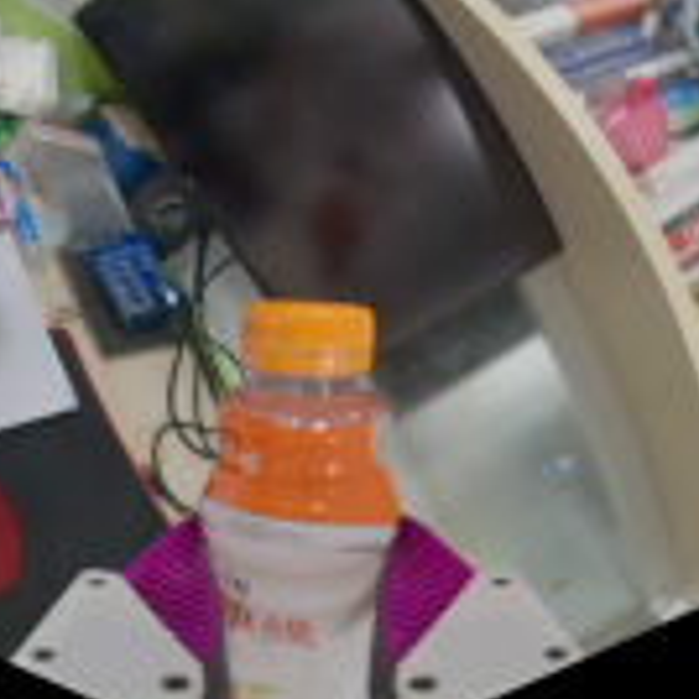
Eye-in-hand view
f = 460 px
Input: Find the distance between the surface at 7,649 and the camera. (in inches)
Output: Approx. 6.4 inches
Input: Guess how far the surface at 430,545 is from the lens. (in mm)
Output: Approx. 115 millimetres
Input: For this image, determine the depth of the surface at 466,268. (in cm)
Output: Approx. 48.6 centimetres
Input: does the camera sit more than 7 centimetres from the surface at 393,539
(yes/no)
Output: Yes
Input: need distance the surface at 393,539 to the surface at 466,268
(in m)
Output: Approx. 0.413 metres
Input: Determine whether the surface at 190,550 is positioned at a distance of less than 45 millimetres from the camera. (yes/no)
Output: No
